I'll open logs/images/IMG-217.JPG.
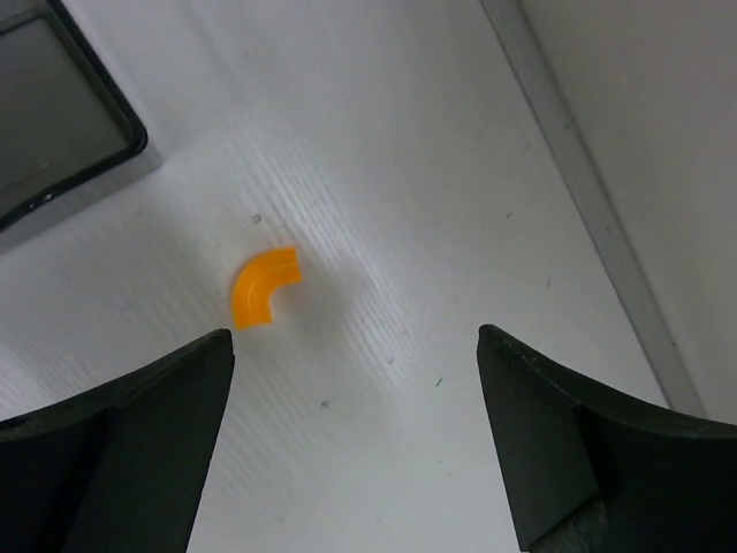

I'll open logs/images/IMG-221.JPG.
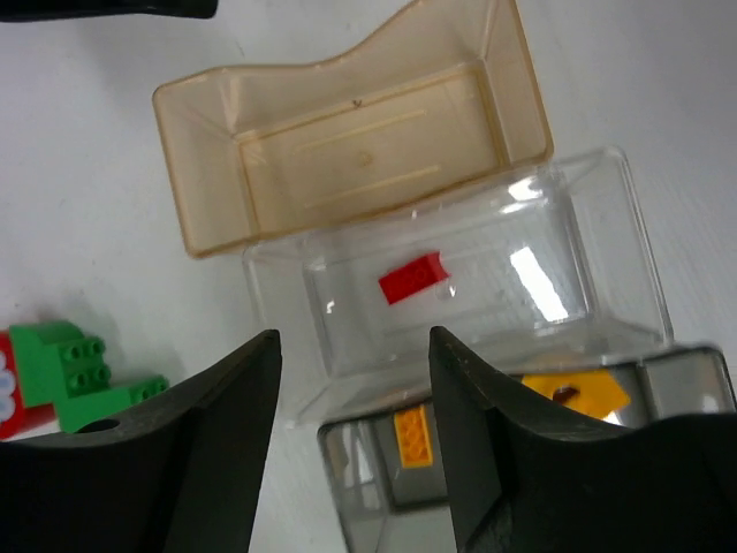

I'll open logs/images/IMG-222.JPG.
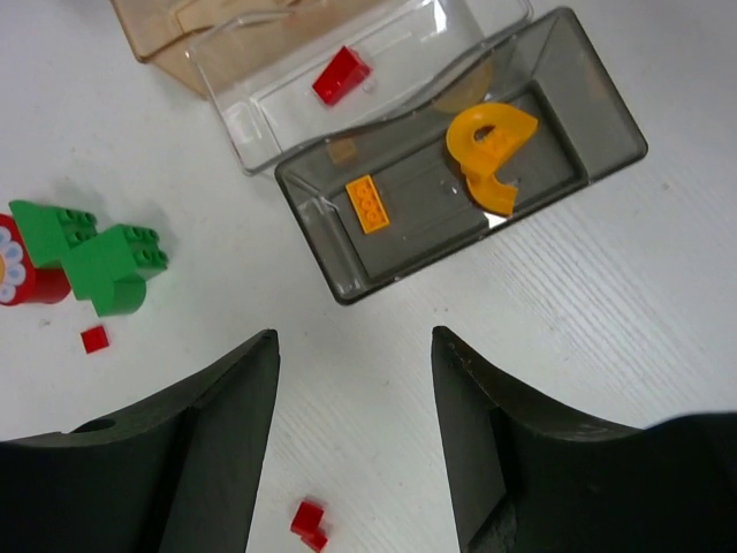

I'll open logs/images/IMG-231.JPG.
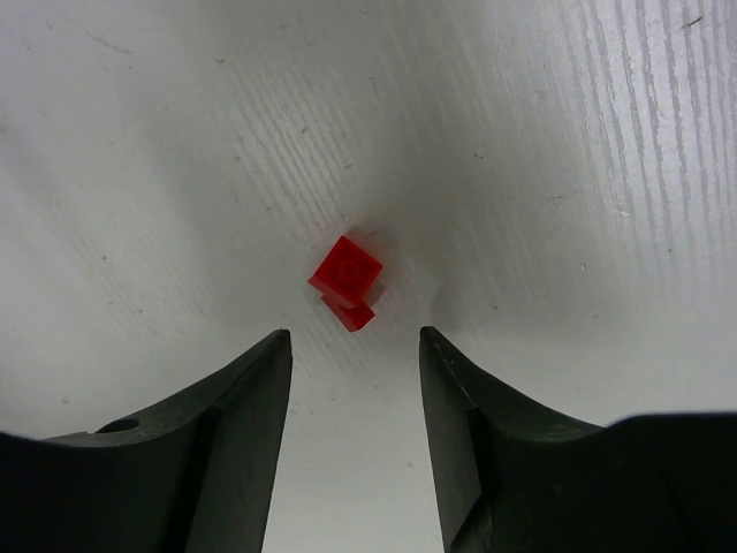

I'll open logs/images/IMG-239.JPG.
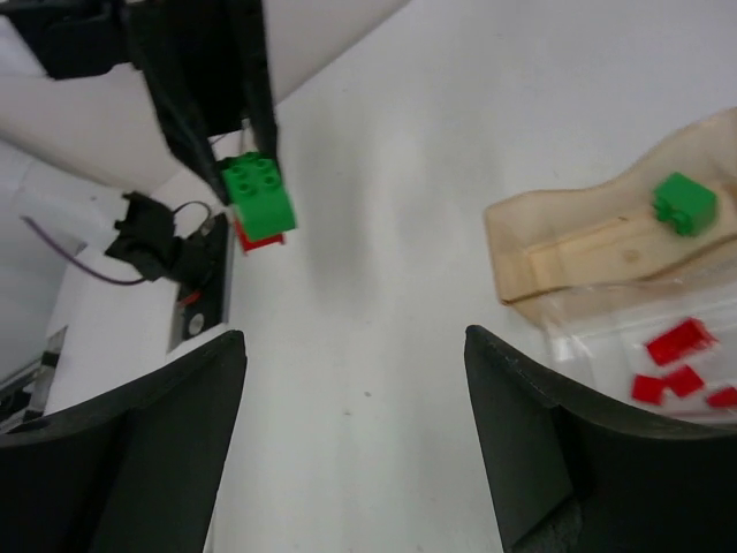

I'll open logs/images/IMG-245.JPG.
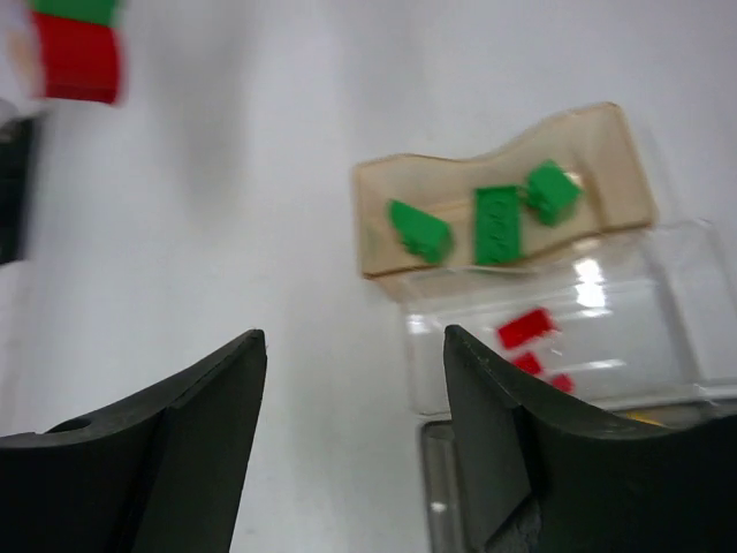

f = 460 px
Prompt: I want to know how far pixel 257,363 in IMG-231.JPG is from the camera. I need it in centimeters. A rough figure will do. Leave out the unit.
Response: 11

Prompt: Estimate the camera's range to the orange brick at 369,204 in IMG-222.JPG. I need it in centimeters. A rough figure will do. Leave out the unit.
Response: 28

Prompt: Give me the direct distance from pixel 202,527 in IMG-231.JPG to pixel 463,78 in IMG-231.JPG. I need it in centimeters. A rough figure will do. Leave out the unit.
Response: 11

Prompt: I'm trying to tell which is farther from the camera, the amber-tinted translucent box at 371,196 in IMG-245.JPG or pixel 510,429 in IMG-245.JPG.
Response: amber-tinted translucent box at 371,196 in IMG-245.JPG

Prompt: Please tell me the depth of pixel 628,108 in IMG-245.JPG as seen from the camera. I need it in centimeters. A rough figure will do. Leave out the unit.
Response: 32

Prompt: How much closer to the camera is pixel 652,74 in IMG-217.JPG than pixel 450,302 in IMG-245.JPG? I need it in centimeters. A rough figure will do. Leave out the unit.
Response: 11

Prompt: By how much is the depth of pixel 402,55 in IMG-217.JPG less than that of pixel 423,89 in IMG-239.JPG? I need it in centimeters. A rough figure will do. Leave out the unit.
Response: 33

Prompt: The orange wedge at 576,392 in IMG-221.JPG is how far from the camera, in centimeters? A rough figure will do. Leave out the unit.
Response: 22

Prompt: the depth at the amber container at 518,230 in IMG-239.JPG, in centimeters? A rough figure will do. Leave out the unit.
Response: 36

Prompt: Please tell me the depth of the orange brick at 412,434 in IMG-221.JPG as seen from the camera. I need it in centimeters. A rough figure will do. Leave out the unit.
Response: 24

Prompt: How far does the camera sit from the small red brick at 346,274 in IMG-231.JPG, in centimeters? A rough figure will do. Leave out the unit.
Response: 14

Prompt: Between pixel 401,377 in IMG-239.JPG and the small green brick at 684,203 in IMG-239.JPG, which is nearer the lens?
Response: small green brick at 684,203 in IMG-239.JPG

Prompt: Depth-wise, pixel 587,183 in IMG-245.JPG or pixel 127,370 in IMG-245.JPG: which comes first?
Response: pixel 587,183 in IMG-245.JPG

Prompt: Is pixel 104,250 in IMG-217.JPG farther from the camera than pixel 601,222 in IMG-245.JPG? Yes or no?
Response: No.

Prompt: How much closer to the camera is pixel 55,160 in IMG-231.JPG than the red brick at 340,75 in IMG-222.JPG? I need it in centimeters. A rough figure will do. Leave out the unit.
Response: 12

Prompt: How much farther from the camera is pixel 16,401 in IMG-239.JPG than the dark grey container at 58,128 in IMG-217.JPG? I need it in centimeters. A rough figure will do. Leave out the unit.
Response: 71

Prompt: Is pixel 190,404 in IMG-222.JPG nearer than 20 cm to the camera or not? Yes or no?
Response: Yes.

